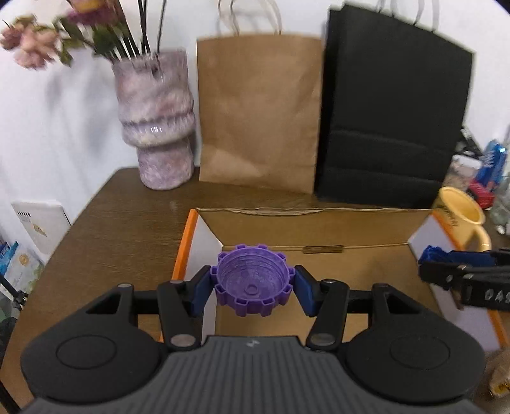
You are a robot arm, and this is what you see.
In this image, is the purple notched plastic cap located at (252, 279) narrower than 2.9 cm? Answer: no
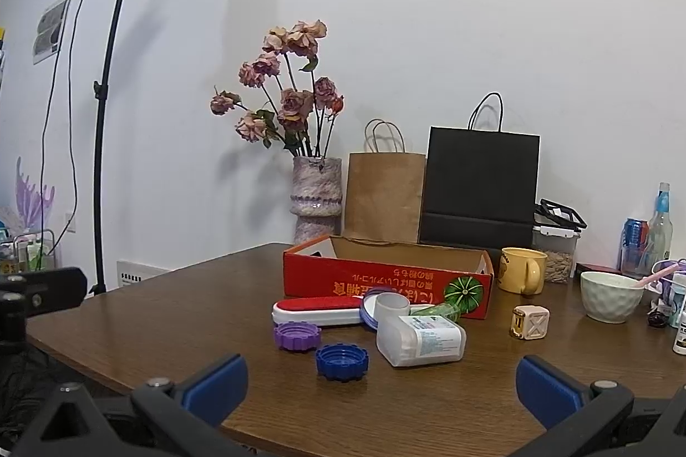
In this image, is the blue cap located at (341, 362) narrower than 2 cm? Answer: no
